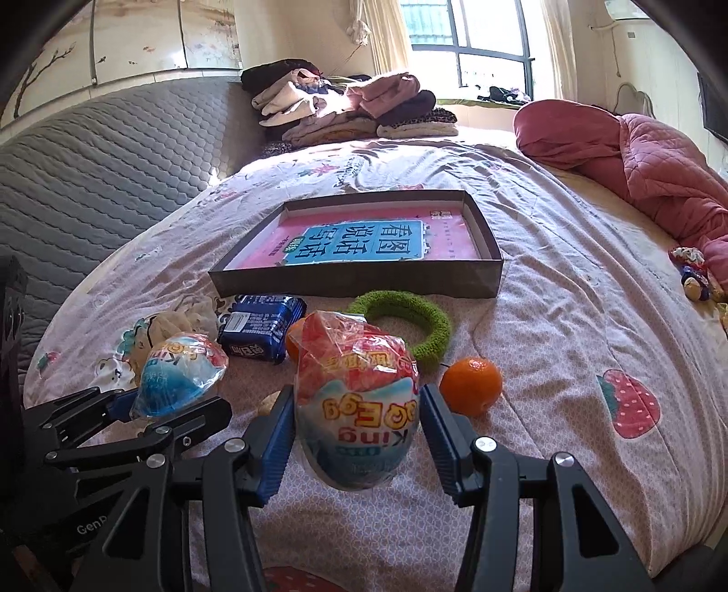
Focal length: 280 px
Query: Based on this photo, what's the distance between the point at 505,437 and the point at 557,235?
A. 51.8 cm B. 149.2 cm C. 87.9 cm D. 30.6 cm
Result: D.
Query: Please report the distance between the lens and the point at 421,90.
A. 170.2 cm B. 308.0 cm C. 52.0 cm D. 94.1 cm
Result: D.
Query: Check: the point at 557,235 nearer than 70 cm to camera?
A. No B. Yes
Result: B.
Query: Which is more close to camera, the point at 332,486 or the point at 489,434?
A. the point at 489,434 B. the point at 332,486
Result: B.
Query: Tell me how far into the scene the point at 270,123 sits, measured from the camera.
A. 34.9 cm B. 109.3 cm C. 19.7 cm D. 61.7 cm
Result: B.
